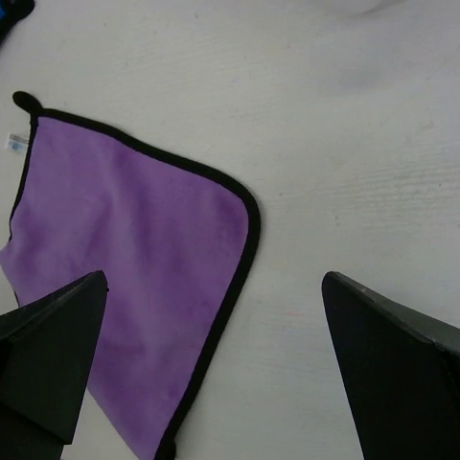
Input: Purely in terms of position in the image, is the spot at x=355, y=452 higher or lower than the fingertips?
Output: Lower.
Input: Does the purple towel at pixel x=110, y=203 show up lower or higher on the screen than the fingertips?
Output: Higher.
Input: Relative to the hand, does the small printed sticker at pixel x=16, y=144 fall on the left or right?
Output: left
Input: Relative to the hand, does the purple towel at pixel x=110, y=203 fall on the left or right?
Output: left
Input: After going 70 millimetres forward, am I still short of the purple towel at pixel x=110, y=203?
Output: Yes.
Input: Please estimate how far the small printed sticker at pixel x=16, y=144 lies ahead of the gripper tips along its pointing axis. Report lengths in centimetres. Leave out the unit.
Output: 27.6
